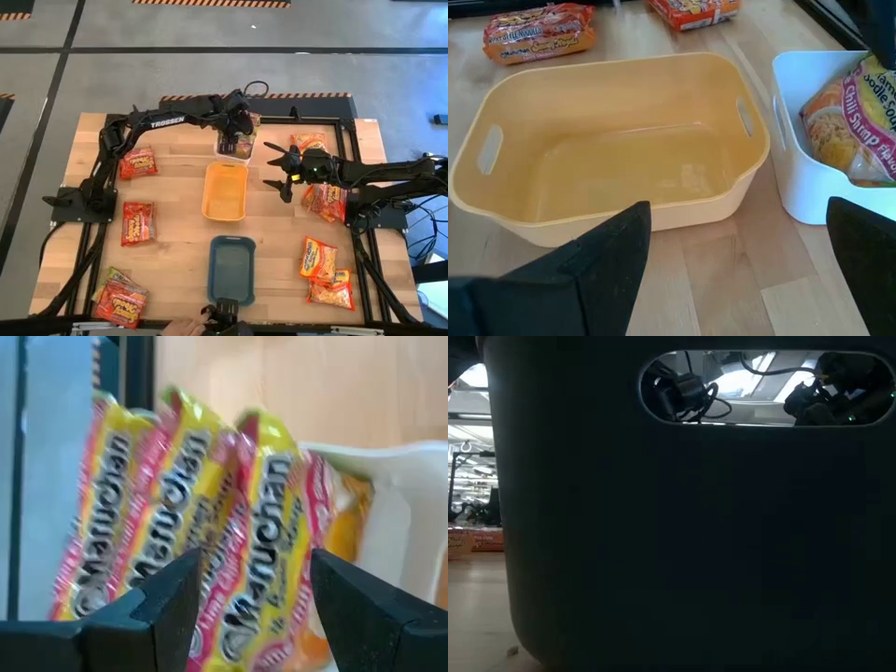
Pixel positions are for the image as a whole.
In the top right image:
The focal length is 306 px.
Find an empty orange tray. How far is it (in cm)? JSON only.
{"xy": [615, 160], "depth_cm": 29.5}
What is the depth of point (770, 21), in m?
0.494
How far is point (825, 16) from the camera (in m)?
0.478
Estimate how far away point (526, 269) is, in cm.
6.3
